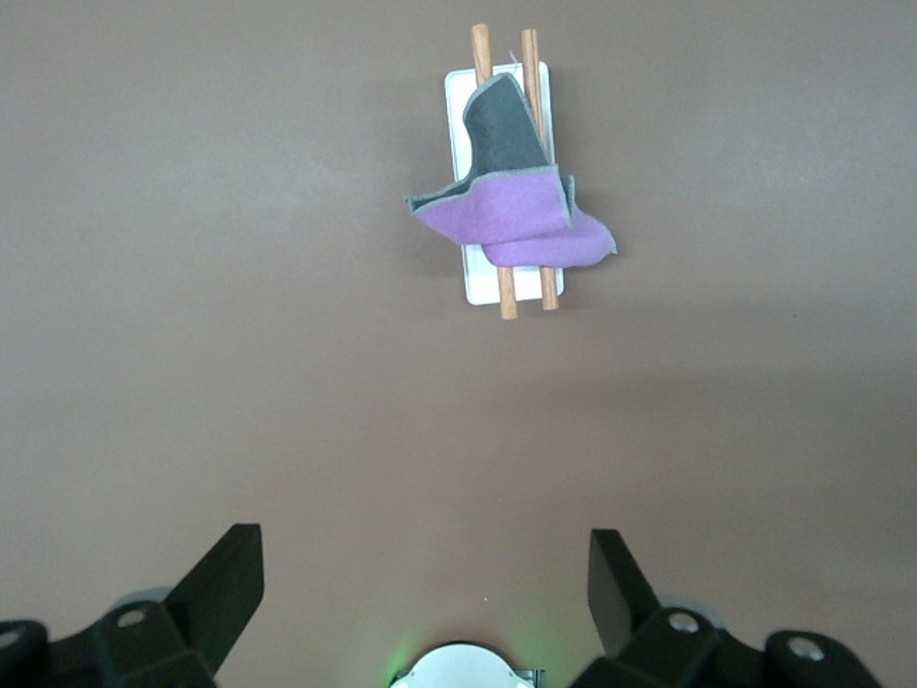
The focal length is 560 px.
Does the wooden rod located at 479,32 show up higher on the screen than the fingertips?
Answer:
Yes.
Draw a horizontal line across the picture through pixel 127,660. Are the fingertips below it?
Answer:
No.
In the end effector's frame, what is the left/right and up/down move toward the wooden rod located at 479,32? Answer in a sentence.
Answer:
Aligning the claw with the wooden rod located at 479,32 in gripper coordinates takes 0.023 m right and 0.292 m up.
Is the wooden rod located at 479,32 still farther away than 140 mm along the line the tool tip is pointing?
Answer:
yes
